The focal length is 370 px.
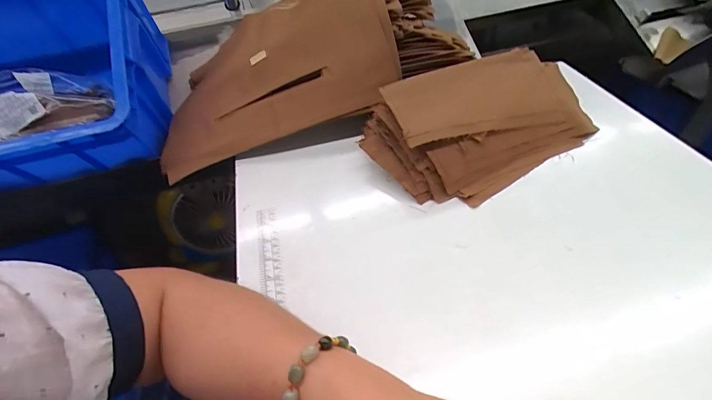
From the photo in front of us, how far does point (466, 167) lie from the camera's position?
42.3 centimetres

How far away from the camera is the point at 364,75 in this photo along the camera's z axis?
0.51 m

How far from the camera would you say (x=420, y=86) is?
0.46 meters

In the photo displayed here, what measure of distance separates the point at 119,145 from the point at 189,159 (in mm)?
99

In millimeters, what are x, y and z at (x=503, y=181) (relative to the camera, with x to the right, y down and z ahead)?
(173, -22, 437)

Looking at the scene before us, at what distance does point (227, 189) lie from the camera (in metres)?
0.76

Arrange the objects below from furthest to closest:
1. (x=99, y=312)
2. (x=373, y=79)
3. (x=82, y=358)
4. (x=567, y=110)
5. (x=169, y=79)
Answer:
1. (x=169, y=79)
2. (x=373, y=79)
3. (x=567, y=110)
4. (x=99, y=312)
5. (x=82, y=358)

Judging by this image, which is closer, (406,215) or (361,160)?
(406,215)

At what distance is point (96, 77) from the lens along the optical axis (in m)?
0.68

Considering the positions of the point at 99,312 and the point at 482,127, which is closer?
the point at 99,312

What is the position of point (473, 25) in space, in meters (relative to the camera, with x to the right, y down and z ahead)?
(0.263, -0.392, 0.838)

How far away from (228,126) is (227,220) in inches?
13.54

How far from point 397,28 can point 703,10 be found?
2.398ft

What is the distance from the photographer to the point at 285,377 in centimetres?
24.1

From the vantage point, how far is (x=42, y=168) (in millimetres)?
510

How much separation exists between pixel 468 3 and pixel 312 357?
84.1cm

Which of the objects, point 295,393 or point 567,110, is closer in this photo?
point 295,393

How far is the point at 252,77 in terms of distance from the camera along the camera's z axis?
55.1 cm

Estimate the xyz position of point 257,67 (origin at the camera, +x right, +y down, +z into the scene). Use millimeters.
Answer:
(-142, -192, 538)

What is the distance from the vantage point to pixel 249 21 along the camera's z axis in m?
0.73

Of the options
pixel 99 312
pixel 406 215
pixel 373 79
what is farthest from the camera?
pixel 373 79

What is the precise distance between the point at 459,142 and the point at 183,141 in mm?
381

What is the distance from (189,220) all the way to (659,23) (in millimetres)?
1102
